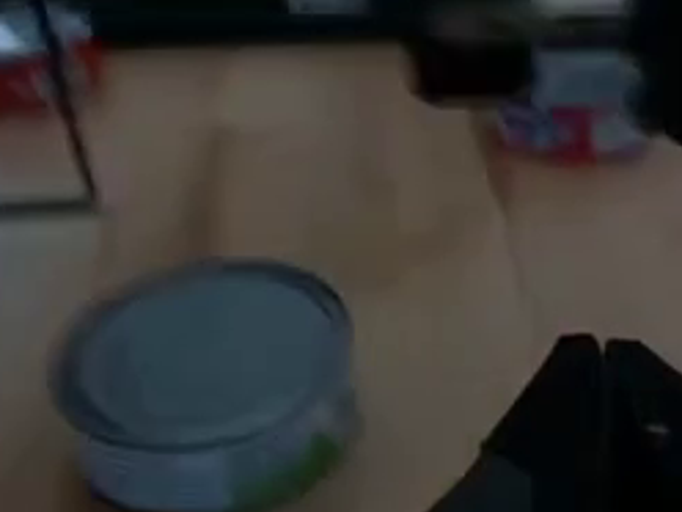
Has the silver can at 207,389 got more than 0.5 meters of space between it and the camera? Answer yes or no.
Answer: No
distance from camera to the spot at pixel 526,235 in m?
Answer: Approximately 0.368 meters.
Now determine: the spot at pixel 12,494 or the spot at pixel 155,116, which is farther from the camera?
Answer: The spot at pixel 155,116 is farther.
